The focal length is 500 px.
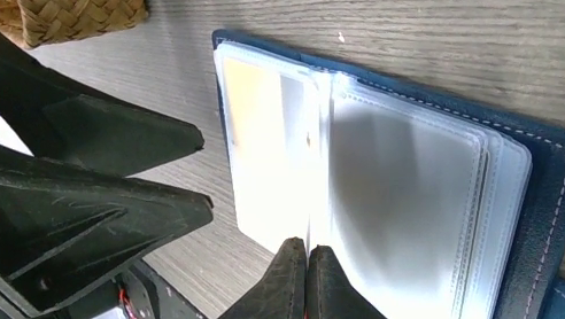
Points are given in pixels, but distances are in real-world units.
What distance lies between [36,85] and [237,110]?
91 millimetres

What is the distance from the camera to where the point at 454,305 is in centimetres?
14.8

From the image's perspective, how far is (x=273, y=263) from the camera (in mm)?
122

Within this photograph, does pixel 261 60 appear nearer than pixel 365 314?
No

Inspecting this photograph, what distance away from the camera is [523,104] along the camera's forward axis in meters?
0.122

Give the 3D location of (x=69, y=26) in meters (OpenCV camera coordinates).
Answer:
(-0.105, -0.065, 0.259)

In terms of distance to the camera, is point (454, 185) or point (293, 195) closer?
point (454, 185)

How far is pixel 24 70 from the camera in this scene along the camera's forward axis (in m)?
0.226

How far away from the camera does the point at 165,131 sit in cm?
25.2

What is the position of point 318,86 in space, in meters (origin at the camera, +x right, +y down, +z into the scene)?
(0.013, -0.025, 0.172)

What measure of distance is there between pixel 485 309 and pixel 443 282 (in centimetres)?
1.5

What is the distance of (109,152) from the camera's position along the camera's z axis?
0.252 metres

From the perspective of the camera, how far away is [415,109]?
140 mm

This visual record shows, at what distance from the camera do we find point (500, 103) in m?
0.127

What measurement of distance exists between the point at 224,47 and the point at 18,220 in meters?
0.102

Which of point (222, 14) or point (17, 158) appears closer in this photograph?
point (17, 158)

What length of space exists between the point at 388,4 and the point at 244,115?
8.5 cm

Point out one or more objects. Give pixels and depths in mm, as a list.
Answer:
- holder (404, 208): 154 mm
